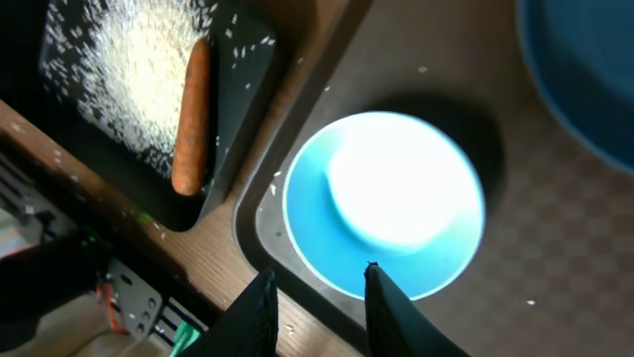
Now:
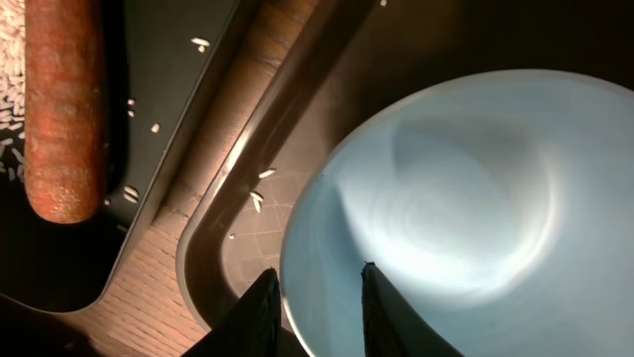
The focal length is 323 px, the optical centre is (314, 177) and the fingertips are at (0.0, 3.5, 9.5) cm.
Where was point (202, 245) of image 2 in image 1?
[245, 212]
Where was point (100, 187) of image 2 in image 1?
[200, 179]
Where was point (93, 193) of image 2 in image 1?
[197, 181]
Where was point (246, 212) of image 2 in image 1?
[267, 195]
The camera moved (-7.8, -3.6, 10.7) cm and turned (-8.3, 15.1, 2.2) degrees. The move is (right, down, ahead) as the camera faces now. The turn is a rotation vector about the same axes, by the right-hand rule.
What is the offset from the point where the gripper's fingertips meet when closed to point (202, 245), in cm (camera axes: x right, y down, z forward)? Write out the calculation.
Match in image 1: (245, 212)
Lens distortion: small
With the camera's turn undone = (245, 212) rotated by (8.3, -15.1, -2.2) degrees = (150, 171)
Disparity in y = 171 − 245 = -74 px
Pixels from centre = 171 − 177 = -6 px
Depth = (focal length × move down − pixels from centre × move ahead) ÷ disparity = (323 × (-3.6) − (-6) × 10.7) ÷ (-74) = (-1162.8 − (-64.2)) ÷ (-74) = -1098.6 ÷ (-74) = 14.8 cm
Right of the camera = (x − centre x) × depth ÷ focal length = (202 − 314) × 14.8 ÷ 323 = -5.1 cm
Down from the camera = (y − centre y) × depth ÷ focal length = (245 − 177) × 14.8 ÷ 323 = 3.1 cm
From the fingertips = (right, down, depth) − fingertips = (-5.1, 3.1, 14.8) − (0.0, 3.5, 9.5) = (-5.1, -0.4, 5.3) cm
Between the fingers? no
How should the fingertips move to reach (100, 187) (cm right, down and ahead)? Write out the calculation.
Match in image 1: (200, 179)
Lens distortion: small
With the camera's turn undone = (200, 179) rotated by (8.3, -15.1, -2.2) degrees = (89, 135)
Disparity in y = 135 − 187 = -52 px
Pixels from centre = 135 − 177 = -42 px
Depth = (focal length × move down − pixels from centre × move ahead) ÷ disparity = (323 × (-3.6) − (-42) × 10.7) ÷ (-52) = (-1162.8 − (-449.4)) ÷ (-52) = -713.4 ÷ (-52) = 13.7 cm
Right of the camera = (x − centre x) × depth ÷ focal length = (100 − 314) × 13.7 ÷ 323 = -9.1 cm
Down from the camera = (y − centre y) × depth ÷ focal length = (187 − 177) × 13.7 ÷ 323 = 0.4 cm
From the fingertips = (right, down, depth) − fingertips = (-9.1, 0.4, 13.7) − (0.0, 3.5, 9.5) = (-9.1, -3.1, 4.2) cm
Between the fingers? no
